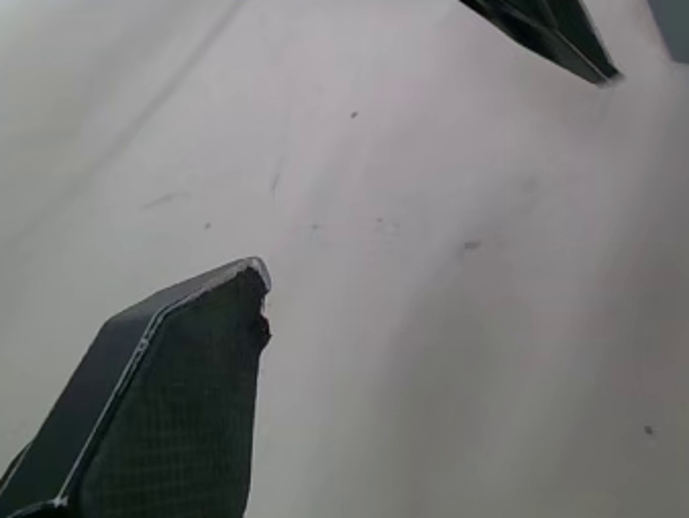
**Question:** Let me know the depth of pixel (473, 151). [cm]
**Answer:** 19.9 centimetres.

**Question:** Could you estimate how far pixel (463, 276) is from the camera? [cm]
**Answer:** 18.4 centimetres.

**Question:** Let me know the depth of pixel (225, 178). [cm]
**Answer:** 23.8 centimetres.

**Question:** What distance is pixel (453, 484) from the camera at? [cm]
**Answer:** 16.3 centimetres.

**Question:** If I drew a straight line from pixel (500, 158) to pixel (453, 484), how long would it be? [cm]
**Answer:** 7.9 centimetres.

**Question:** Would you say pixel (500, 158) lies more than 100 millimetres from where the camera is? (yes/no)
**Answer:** Yes.

